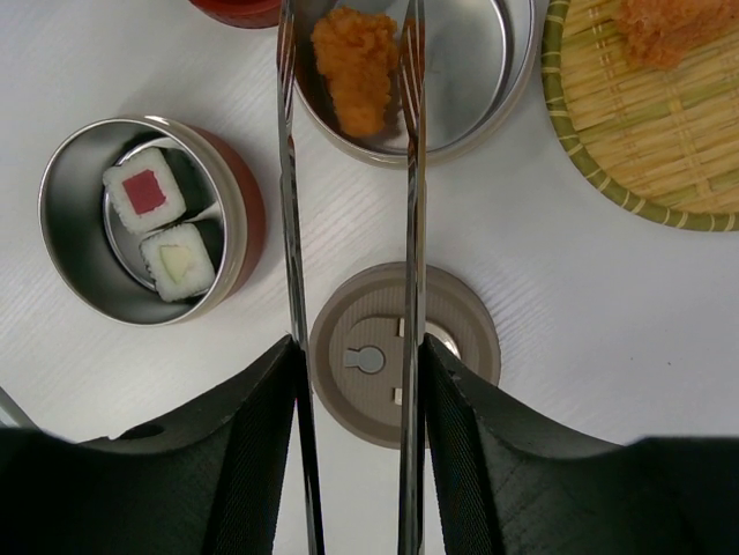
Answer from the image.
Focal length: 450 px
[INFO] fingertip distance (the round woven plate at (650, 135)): 191 mm
